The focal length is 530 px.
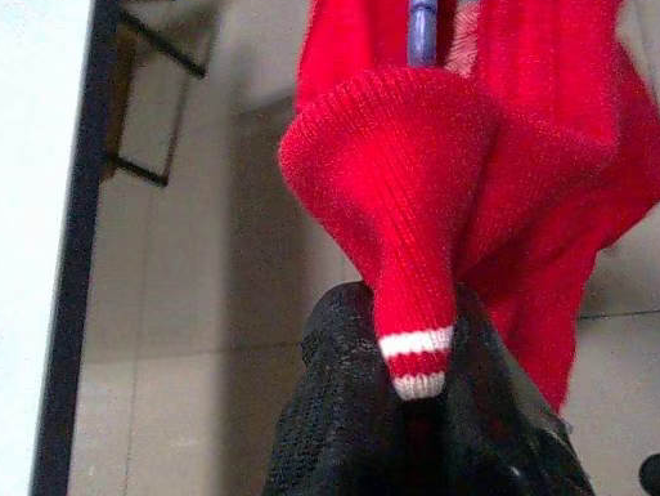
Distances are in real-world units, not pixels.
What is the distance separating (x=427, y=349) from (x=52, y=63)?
1.006 ft

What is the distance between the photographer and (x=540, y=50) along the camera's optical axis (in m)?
0.10

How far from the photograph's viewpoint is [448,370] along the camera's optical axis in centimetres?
6.2

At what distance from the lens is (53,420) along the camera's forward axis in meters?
0.23

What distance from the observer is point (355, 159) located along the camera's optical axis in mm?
71

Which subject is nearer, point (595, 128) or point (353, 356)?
point (353, 356)

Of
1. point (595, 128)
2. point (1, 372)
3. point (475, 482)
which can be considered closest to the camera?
point (475, 482)

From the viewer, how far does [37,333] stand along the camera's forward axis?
238mm

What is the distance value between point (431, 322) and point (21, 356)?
236mm

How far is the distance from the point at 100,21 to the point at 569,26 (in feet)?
0.86

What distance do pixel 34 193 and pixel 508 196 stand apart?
0.846 feet

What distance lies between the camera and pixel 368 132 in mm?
69

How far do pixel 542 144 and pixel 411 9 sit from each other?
1.76 inches

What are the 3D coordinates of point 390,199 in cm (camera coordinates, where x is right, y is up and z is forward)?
(0.8, 0.6, 6.8)

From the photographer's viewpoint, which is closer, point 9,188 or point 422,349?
point 422,349

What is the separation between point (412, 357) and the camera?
6.3 cm

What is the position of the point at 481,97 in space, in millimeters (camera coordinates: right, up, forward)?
(22, 21, 73)

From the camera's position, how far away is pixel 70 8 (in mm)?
301

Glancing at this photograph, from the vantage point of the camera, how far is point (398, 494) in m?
0.06

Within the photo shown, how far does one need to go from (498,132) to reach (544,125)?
0.01 metres

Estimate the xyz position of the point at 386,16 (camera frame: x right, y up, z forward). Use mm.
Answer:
(12, 48, 110)

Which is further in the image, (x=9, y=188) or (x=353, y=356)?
(x=9, y=188)

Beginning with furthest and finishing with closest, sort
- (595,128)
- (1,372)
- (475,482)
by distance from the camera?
(1,372)
(595,128)
(475,482)
